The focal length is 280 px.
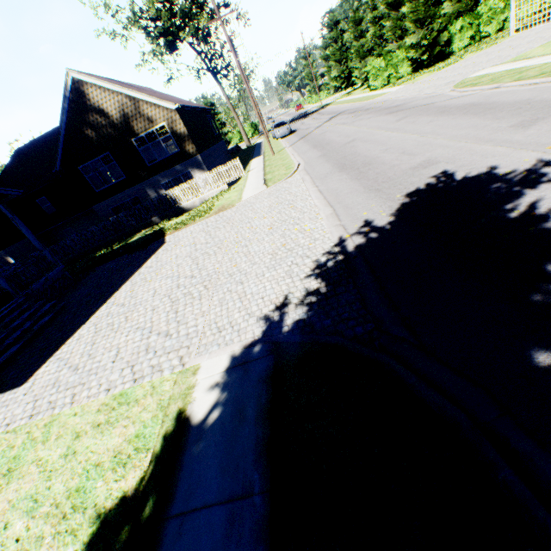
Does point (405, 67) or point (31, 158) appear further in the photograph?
point (405, 67)

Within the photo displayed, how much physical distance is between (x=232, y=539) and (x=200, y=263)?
725 cm

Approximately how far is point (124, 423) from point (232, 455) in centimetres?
232

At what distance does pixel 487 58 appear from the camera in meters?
19.5

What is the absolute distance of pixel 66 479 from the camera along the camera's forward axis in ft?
12.8

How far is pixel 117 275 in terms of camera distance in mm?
11828

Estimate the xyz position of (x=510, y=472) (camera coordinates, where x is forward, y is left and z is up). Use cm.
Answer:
(210, -180, -150)

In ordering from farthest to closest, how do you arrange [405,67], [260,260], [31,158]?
[405,67] > [31,158] > [260,260]

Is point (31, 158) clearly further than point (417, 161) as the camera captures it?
Yes

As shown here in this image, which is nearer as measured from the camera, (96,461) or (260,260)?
(96,461)

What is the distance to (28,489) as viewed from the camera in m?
4.05

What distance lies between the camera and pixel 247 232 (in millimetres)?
9445

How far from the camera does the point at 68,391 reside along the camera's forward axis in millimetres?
5789

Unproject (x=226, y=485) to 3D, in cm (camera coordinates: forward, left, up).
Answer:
(286, 50, -218)

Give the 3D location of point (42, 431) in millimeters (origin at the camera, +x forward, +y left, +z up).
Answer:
(5047, 4266, -2863)

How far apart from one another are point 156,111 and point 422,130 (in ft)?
58.7

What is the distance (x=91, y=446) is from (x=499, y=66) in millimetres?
22901

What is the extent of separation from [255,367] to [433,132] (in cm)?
1107

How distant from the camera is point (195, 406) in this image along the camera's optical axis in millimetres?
3914

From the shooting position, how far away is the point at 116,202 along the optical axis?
75.2 feet

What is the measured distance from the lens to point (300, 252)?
6574 millimetres

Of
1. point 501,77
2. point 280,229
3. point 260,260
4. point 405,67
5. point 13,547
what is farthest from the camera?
point 405,67

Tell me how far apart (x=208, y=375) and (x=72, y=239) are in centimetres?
2346
